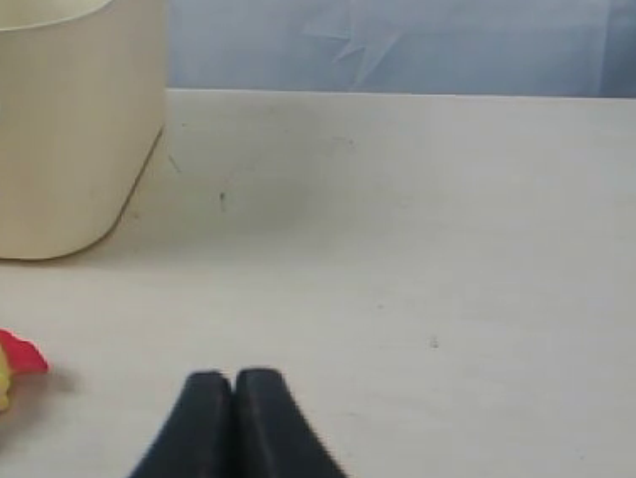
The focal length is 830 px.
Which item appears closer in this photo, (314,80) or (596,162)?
(596,162)

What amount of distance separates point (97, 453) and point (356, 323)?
150 mm

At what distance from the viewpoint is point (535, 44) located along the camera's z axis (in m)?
0.77

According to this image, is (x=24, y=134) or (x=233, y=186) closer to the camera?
(x=24, y=134)

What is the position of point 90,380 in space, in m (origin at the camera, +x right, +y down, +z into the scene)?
(-0.110, 0.068, 0.395)

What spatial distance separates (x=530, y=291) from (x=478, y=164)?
145 millimetres

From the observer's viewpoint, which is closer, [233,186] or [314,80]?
[233,186]

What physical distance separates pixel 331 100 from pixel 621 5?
27.5 cm

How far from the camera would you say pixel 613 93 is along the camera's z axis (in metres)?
0.79

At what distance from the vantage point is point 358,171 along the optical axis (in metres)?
0.58

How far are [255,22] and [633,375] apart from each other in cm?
50.3

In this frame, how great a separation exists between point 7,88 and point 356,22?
0.44 m

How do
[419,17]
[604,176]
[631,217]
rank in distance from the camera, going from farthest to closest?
[419,17]
[604,176]
[631,217]

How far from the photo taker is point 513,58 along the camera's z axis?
0.78m

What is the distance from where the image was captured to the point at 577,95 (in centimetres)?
79.7

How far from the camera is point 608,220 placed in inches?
20.96

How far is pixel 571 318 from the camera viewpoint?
0.45 meters

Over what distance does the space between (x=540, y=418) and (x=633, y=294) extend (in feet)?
0.38

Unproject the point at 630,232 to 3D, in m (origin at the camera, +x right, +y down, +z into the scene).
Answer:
(0.185, -0.005, 0.522)

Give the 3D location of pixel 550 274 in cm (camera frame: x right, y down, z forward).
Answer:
(12.9, 1.9, 48.2)

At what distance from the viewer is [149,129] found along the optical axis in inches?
22.15

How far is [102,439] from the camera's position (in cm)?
36.5

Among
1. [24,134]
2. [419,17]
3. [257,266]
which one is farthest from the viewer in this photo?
[419,17]
